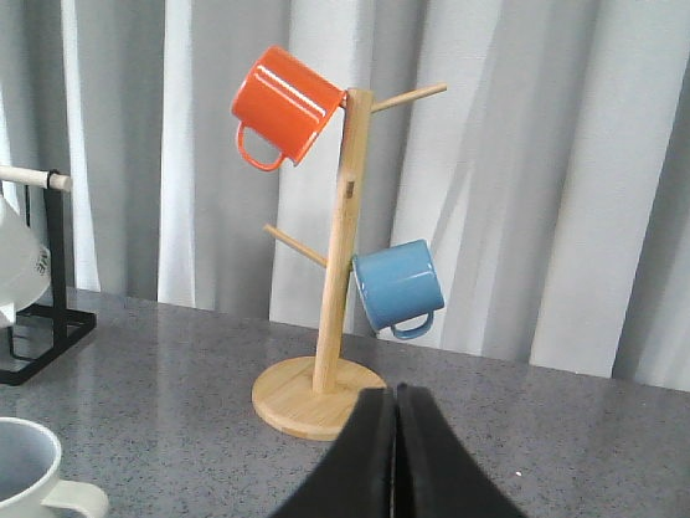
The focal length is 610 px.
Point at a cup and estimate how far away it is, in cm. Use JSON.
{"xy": [395, 278], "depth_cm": 51.8}
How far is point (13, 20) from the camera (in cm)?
63.0
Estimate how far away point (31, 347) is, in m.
0.59
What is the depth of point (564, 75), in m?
0.63
